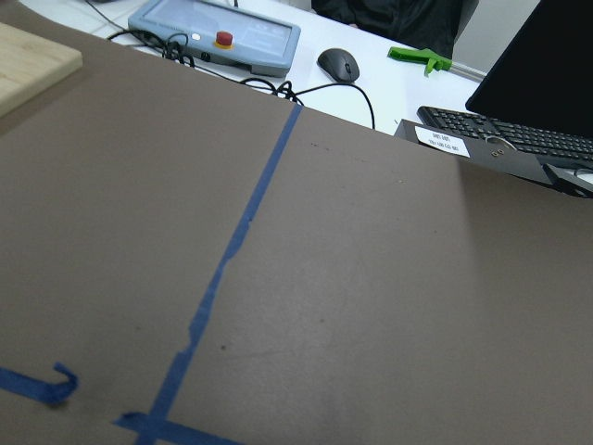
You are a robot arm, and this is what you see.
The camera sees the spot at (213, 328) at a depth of 28.4 cm.
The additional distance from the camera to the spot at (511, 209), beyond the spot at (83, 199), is 15.4 cm.
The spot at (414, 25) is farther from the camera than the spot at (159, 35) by 62.6 cm.
